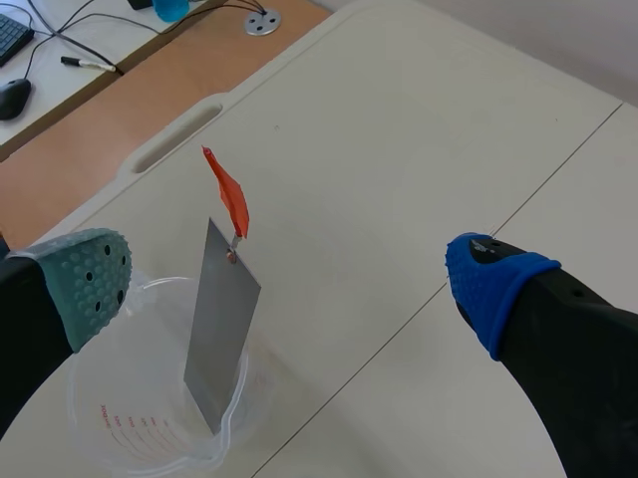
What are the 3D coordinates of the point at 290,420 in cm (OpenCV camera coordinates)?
(-2.2, 11.8, 24.9)

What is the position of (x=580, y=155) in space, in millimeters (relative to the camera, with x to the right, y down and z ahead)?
(193, -62, 292)

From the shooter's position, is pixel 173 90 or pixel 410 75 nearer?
pixel 410 75

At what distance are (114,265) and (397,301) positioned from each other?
0.661ft

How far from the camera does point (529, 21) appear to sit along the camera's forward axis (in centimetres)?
46.0

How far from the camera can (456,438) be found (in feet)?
0.757

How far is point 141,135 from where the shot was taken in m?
0.669

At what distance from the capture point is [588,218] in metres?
0.271

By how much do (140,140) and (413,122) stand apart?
0.521 m

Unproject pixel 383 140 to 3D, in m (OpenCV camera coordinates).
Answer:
(0.049, -0.080, 0.326)

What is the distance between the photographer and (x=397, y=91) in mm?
345

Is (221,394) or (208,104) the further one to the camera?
(208,104)

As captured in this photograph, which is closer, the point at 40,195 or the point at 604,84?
the point at 604,84

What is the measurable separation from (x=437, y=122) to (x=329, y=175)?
0.331 feet

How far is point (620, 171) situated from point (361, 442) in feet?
0.867

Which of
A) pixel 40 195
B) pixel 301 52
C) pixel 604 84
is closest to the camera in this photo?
pixel 301 52

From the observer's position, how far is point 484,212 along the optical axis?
11.25 inches

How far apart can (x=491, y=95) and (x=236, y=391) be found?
303 millimetres

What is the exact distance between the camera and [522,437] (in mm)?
226

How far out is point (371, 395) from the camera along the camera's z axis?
248mm

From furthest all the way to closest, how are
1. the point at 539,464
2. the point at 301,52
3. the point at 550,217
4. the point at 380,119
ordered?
the point at 301,52, the point at 380,119, the point at 550,217, the point at 539,464

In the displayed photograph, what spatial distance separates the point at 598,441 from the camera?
6.7cm

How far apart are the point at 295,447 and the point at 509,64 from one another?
0.349m
